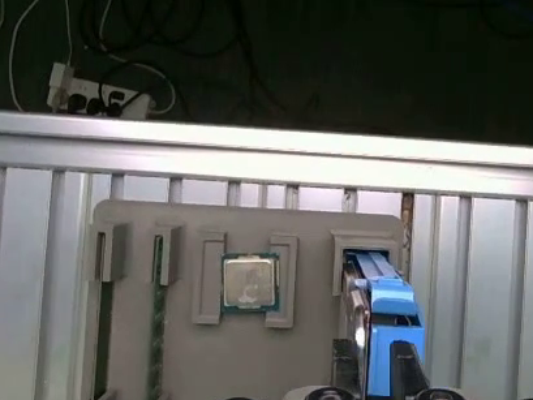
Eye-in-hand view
### For this image, determine the depth of the grey parts holder.
13.3 inches.

### What gripper opening do I need for the processor chip?
1.3 inches.

### Give me the depth of the blue bracket.
7.4 inches.

